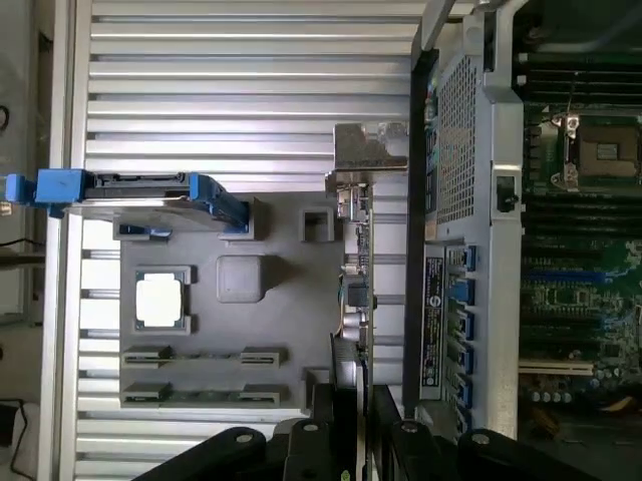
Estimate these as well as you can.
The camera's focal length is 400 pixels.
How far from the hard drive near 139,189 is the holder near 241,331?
18.9 cm

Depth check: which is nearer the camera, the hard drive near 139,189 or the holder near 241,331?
the hard drive

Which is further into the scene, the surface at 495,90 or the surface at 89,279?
the surface at 89,279

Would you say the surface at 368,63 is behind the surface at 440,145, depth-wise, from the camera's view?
yes

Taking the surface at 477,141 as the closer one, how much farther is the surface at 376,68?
15.5 cm

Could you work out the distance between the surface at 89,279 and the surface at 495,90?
39.1 cm

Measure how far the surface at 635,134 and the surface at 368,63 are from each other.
25.5 cm

